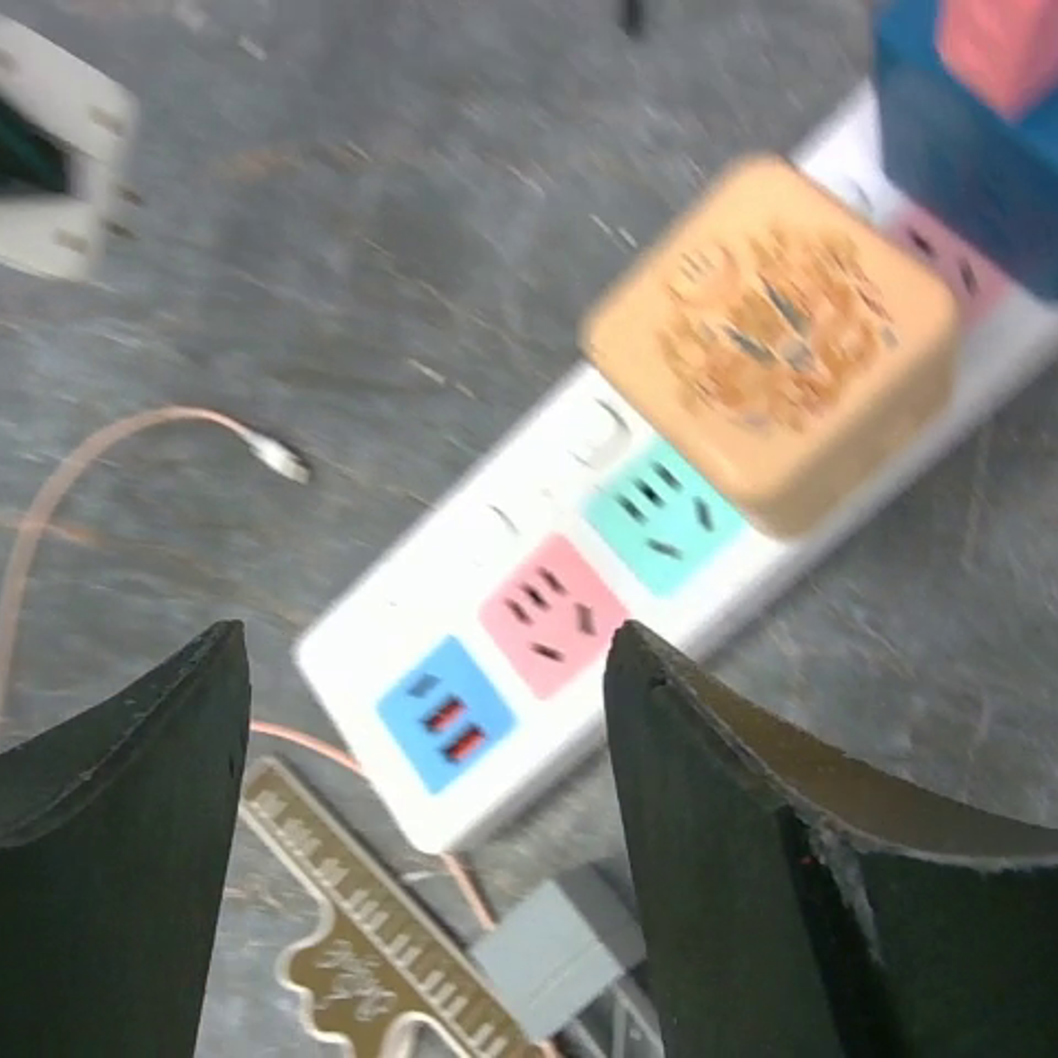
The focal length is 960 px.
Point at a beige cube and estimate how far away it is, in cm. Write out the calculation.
Location: (774, 329)
Endpoints: (677, 447), (886, 238)
Apparent size = √((886 - 677)² + (447 - 238)²) = 296 px
Real size ≈ 5.5 cm
Depth = focal length × real size / apparent size = 960 × 5.5 / 296 = 17.8 cm
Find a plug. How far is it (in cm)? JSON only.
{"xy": [1054, 186], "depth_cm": 17.3}
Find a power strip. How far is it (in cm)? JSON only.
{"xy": [470, 717], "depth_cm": 26.5}
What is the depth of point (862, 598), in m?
0.252
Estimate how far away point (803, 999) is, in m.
0.070
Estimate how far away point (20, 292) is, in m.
0.443
